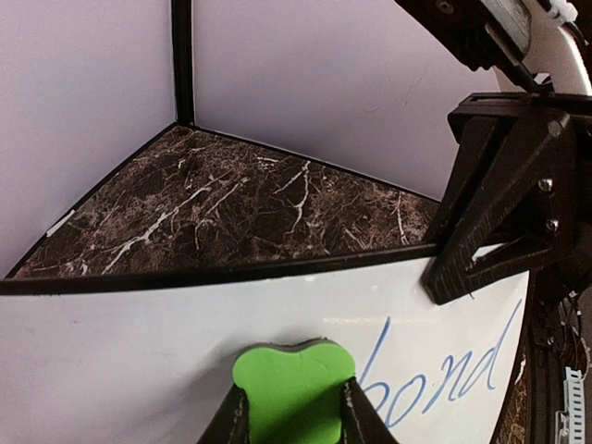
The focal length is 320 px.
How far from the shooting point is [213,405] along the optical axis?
0.098 metres

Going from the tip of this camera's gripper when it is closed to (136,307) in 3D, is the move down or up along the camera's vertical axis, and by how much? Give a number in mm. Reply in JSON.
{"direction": "up", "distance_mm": 28}

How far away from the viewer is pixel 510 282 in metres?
0.123

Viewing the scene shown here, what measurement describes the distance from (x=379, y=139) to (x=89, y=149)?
52.1cm

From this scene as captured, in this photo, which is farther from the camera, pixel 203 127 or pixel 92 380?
pixel 203 127

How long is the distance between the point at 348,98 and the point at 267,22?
204 millimetres

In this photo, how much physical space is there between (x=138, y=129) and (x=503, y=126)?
1.989ft

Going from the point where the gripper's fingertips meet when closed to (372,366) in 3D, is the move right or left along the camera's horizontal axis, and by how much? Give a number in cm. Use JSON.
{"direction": "right", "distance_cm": 3.0}

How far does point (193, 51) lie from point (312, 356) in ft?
2.179

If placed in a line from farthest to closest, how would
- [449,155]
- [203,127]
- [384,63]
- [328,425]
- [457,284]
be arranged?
1. [203,127]
2. [449,155]
3. [384,63]
4. [457,284]
5. [328,425]

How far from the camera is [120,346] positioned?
0.090 meters

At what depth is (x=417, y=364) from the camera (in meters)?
0.116

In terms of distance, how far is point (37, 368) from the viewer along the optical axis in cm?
8.3

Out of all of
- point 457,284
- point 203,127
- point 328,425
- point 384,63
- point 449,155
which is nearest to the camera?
point 328,425

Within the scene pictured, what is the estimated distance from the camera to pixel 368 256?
0.345ft

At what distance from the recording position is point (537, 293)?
1.232ft

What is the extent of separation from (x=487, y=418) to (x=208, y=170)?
50.5cm

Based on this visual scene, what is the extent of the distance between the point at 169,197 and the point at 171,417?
0.415 metres

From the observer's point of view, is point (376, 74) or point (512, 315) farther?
point (376, 74)

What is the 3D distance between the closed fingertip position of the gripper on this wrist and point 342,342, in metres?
0.025

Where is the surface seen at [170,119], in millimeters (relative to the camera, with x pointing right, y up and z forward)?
(-259, 228, 643)

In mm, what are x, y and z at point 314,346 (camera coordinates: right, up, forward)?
(8, -35, 86)

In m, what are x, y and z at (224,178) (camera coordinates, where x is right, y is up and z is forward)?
(-0.105, 0.075, 0.513)

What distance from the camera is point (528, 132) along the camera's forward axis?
0.299ft

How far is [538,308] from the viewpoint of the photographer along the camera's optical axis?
36.4 cm

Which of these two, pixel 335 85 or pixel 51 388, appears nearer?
pixel 51 388

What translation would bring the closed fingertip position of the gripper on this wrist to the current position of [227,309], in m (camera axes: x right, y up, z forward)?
(-0.022, 0.027, 0.004)
